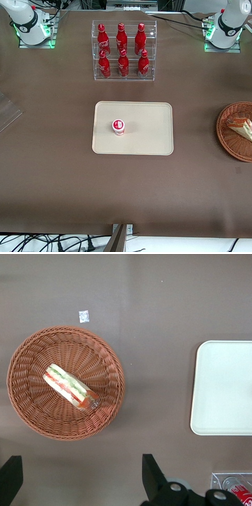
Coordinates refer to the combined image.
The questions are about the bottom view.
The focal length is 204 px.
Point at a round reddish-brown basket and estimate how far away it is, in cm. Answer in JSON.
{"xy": [31, 406], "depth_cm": 55.6}
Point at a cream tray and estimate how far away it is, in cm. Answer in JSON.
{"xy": [228, 388], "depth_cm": 55.5}
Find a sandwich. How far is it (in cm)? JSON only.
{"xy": [71, 387], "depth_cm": 46.7}
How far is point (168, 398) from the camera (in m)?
0.568
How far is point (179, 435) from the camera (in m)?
0.587
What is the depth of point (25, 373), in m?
0.539
